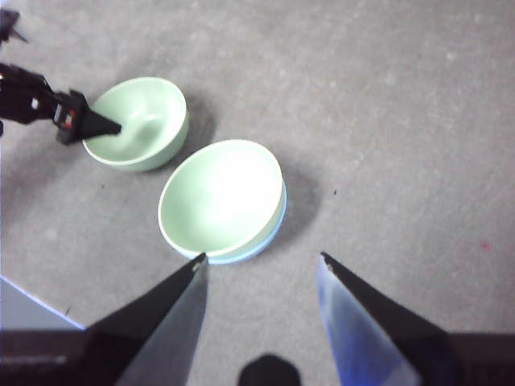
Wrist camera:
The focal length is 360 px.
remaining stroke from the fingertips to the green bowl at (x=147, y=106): 16 in
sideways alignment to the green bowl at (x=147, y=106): left: 6 in
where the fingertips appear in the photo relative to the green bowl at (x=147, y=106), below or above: below
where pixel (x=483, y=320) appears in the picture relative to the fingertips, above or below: below
